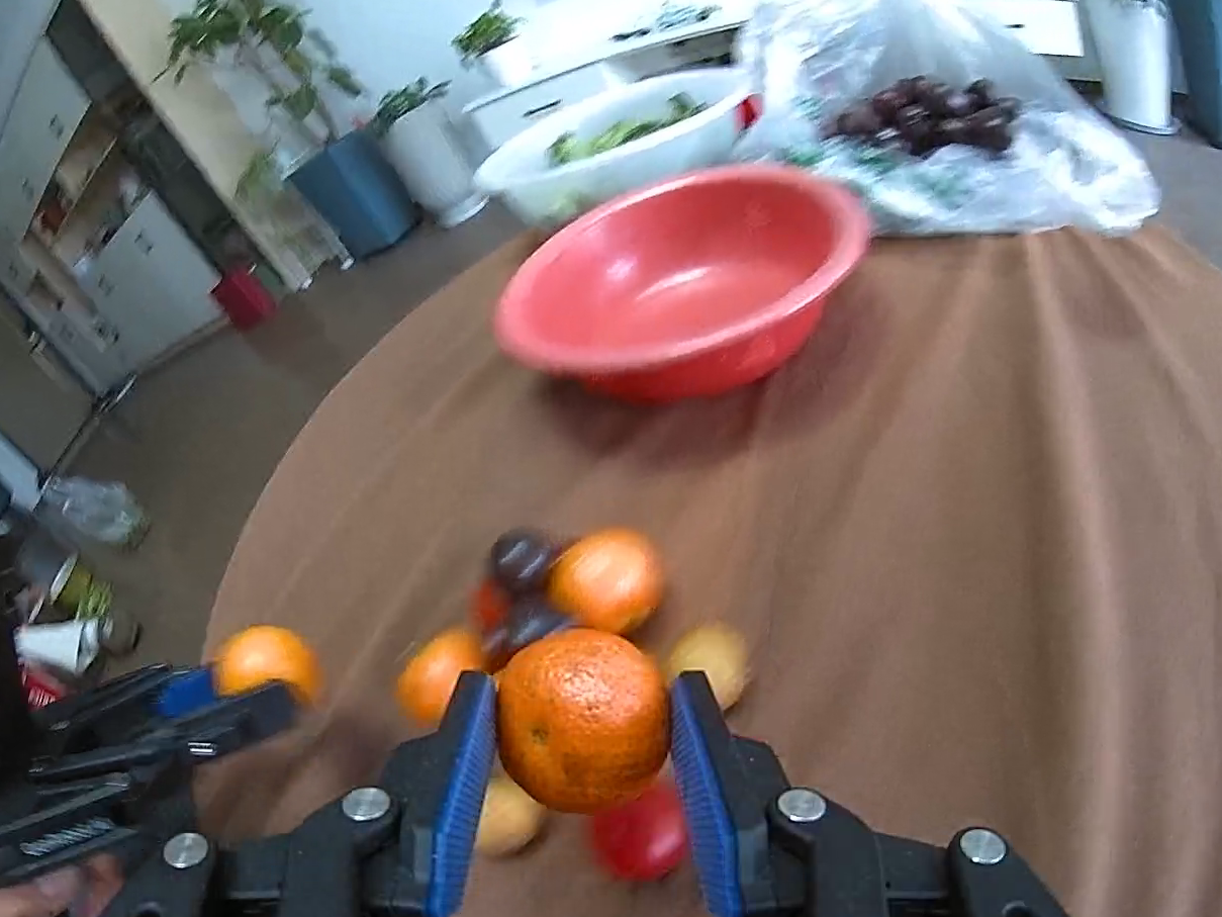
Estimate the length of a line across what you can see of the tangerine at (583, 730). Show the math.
Real size ≈ 3.8 cm
Edge pixels: (583, 629), (583, 812)
Size in the image = 812 - 629 = 183 px
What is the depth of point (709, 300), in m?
0.336
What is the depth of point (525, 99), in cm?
170.6
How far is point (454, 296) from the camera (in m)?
0.506
